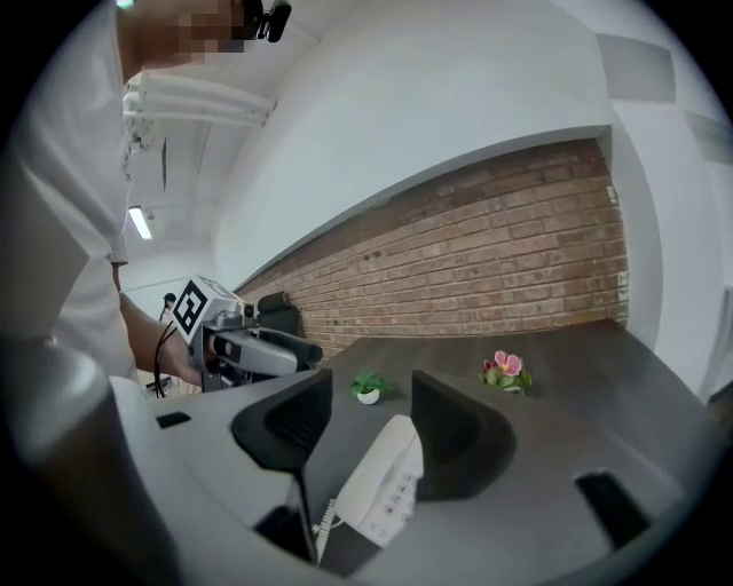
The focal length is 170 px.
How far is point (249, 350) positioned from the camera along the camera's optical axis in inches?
5.71

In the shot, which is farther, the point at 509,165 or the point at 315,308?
the point at 315,308

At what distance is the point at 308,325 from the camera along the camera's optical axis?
1.399 m

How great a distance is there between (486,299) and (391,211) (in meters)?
0.564

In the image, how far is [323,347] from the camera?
1.336m

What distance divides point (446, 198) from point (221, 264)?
3.817 metres

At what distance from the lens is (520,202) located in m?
0.460

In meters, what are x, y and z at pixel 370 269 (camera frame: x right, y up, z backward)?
(0.003, 0.103, -0.905)

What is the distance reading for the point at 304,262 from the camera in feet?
4.102

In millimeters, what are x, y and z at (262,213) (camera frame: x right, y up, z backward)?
(-904, 639, -1257)

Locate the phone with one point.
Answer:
[384,482]

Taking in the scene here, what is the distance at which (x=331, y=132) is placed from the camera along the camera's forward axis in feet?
2.267

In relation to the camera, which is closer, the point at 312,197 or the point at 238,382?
the point at 238,382

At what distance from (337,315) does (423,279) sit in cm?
64.1

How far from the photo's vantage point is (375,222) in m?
0.829

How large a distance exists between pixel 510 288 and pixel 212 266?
4.836 m

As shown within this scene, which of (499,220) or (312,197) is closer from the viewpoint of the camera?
(499,220)

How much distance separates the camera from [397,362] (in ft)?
2.062
